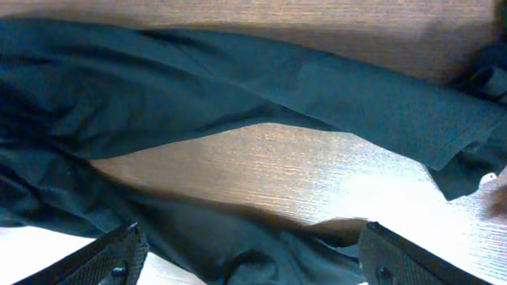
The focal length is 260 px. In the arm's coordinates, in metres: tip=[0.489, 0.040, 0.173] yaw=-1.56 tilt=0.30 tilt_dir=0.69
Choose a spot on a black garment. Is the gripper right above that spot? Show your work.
Black garment: pixel (115, 91)
Spot straight below the gripper: (284, 142)
Offset right in the picture: about -0.194 m
Offset up in the picture: about 0.051 m
Picture right, in the arm's axes = (cos(yaw), sin(yaw)) = (cos(-1.56), sin(-1.56)) = (0.011, -1.000)
Picture up, in the arm's axes = (-sin(yaw), cos(yaw)) = (1.000, 0.011)
Move = offset right * picture right + offset up * picture up = -0.194 * (0.011, -1.000) + 0.051 * (1.000, 0.011) = (0.049, 0.195) m
Goal = tip + move = (0.489, 0.040) + (0.049, 0.195) = (0.538, 0.235) m
Distance to move = sqrt(0.049^2 + 0.195^2) = 0.201 m
Lined up (within 0.02 m)? 0.201 >= 0.02, so no
